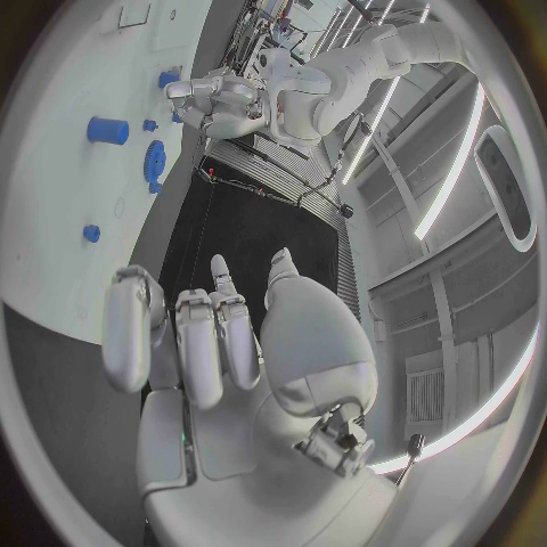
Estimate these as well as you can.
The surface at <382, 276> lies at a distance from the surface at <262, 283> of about 225cm.
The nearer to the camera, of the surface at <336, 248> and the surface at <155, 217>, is the surface at <155, 217>.
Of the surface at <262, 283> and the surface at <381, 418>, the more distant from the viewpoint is the surface at <381, 418>.
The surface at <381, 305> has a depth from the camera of 188cm.
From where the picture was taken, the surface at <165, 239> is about 43cm away.
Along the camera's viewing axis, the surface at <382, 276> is 214cm out.
